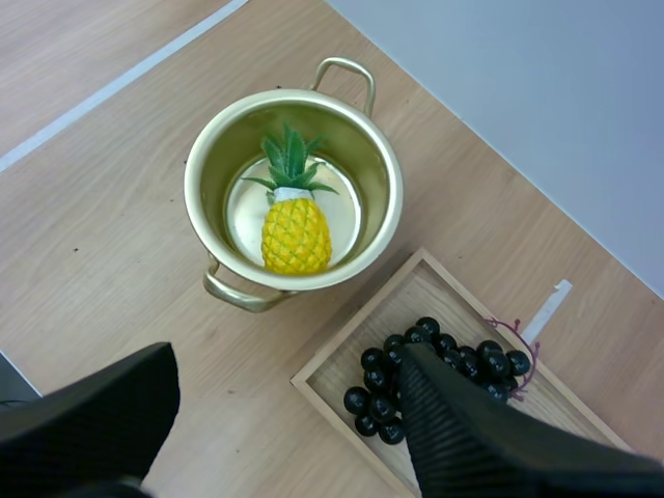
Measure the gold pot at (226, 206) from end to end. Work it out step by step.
Real span ~ 16.3 cm
Opposite edges: (189, 216), (395, 155)
Span in the image = sqrt((395 - 189)**2 + (216 - 155)**2) = 215 px
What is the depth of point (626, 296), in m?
0.393
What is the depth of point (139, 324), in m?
0.331
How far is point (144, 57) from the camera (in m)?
0.396
